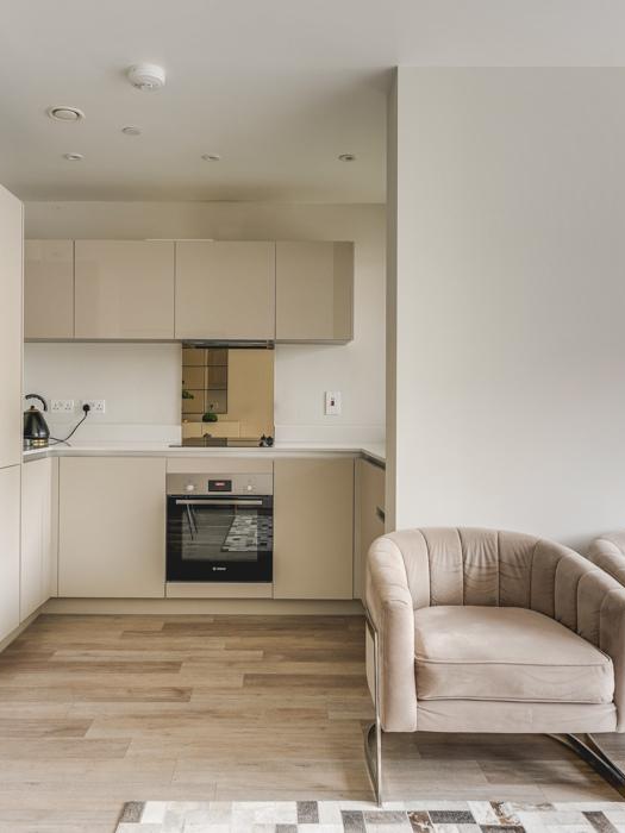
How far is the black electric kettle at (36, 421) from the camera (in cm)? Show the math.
Endpoints: (35, 393), (35, 448)
Physical span: about 32.2 cm
Span in the image = 448 - 393 = 55 px
Focal length: about 680 px
Depth = focal length * physical span / span in the image = 680 * 32.2 / 55 = 398.1 cm
